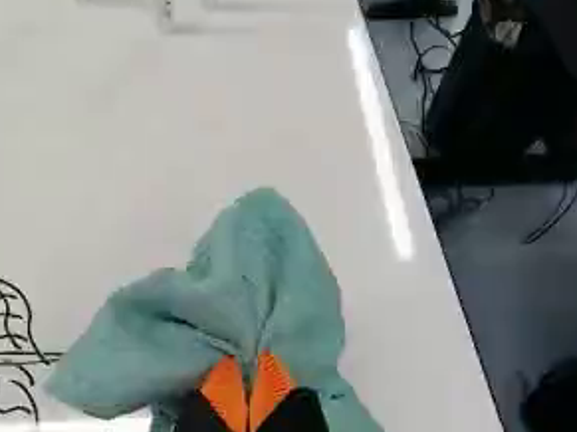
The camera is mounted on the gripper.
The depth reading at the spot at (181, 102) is 17.0 inches.
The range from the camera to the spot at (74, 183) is 14.4 inches.
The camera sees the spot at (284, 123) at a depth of 16.9 inches.
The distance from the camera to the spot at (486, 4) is 51.0 inches.
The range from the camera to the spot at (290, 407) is 5.8 inches.
